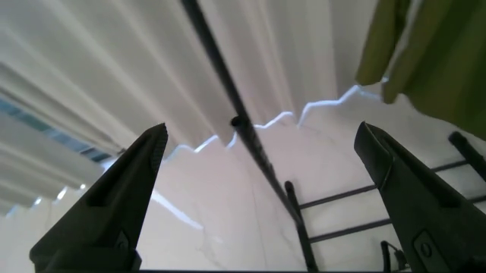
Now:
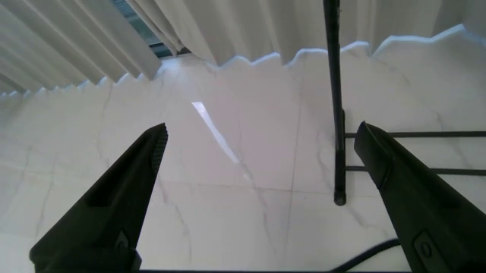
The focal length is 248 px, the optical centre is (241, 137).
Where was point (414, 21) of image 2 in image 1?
[321, 90]
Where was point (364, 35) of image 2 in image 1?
[286, 105]
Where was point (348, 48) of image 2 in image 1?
[277, 119]
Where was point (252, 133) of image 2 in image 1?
[214, 224]
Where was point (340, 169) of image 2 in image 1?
[305, 244]
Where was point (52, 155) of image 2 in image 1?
out of view
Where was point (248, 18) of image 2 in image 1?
[181, 116]
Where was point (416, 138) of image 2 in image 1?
[356, 194]
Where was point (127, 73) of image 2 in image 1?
[66, 187]
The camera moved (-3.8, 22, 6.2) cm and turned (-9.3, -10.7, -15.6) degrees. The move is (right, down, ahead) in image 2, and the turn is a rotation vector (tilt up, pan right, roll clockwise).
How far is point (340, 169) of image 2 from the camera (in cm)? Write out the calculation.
Match in image 1: (305, 244)
Lens distortion: small
Corrected for the turn = (305, 244) rotated by (9.3, 10.7, 15.6) degrees = (325, 223)
Disparity in y = 223 - 169 = 54 px
Pixels from centre = 223 - 137 = 86 px
Depth = (focal length * move down - pixels from centre * move ahead) / disparity = (248 * 22 - 86 * 6.2) / 54 = (5456 - 533.2) / 54 = 4922.8 / 54 = 91.2 cm
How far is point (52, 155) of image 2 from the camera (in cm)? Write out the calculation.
Match in image 1: out of view, so can't triangulate
Depth by eye ~ 156.2 cm
